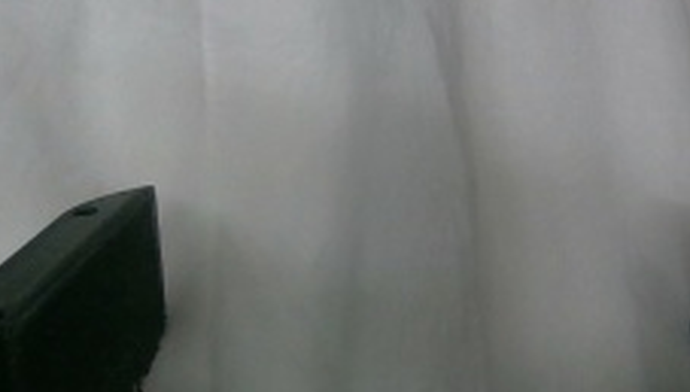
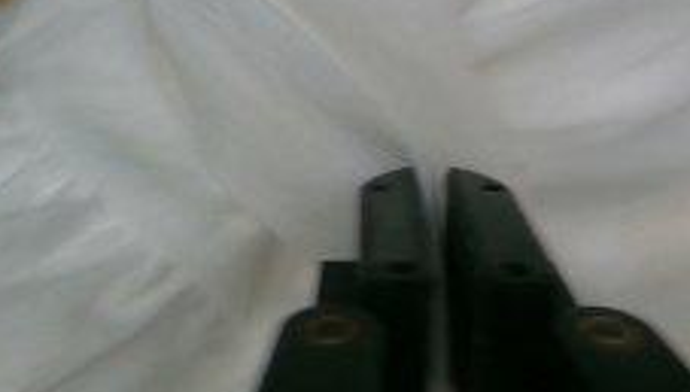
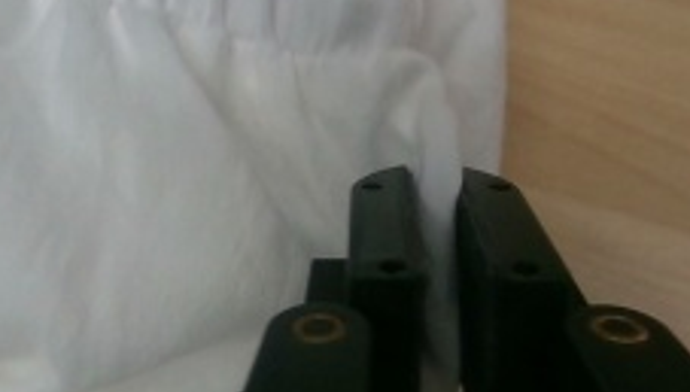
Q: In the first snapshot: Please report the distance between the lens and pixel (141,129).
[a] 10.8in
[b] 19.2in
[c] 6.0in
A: c
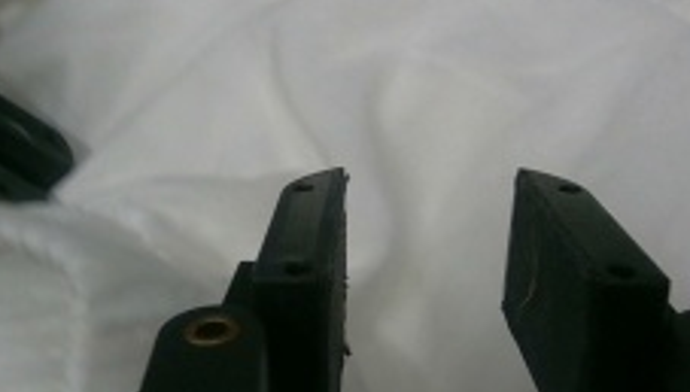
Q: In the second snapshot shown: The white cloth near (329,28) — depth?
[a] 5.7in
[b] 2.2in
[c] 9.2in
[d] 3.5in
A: a
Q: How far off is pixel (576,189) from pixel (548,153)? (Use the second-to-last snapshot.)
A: 0.4in
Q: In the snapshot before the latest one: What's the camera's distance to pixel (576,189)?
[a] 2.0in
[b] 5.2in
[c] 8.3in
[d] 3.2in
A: b
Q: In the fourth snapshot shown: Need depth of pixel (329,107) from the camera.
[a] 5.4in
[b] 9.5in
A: b
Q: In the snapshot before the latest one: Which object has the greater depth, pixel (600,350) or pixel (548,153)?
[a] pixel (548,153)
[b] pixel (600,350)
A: a
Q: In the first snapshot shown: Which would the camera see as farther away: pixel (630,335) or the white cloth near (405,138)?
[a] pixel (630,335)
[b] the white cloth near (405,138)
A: b
